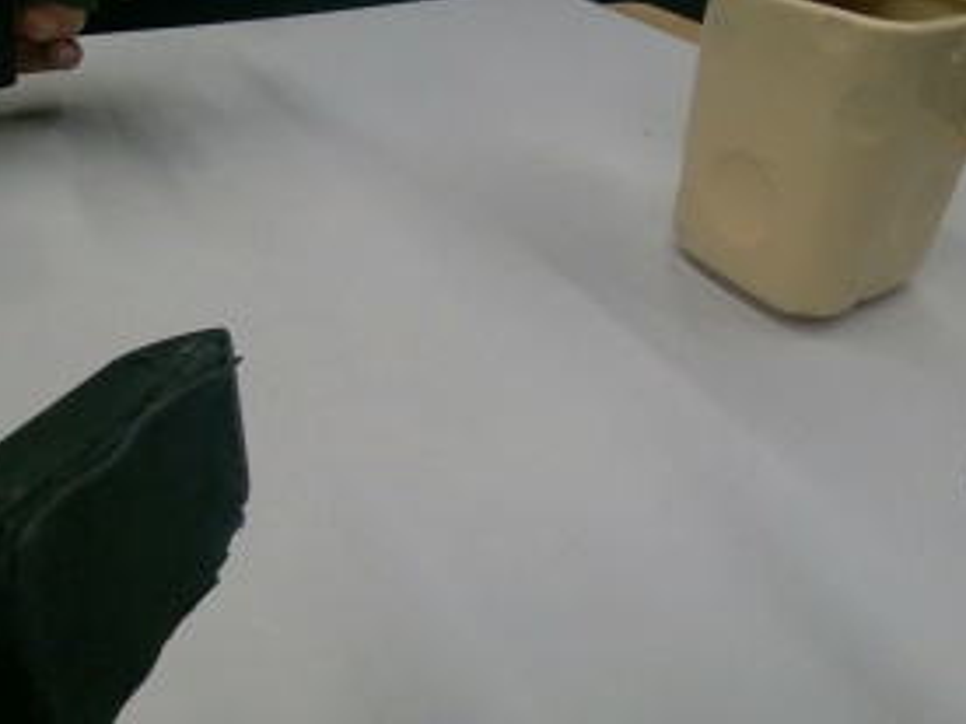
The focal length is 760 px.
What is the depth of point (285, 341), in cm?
25.9
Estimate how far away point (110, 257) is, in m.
0.295
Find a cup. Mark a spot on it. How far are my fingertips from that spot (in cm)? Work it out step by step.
Where the fingertips would meet: at (604, 362), depth ≈ 11.2 cm
Cup: at (834, 131), depth ≈ 23.2 cm
Ahead = object depth − fingertip depth = 23.2 − 11.2 = 12.0 cm
Right of the fingertips ≈ 8.0 cm
Down from the fingertips ≈ -6.2 cm
Straight-line distance = √(ahead² + right² + down²) = √(12.0² + 8.0² + (-6.2)²) = 15.7 cm
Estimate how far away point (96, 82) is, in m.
0.436
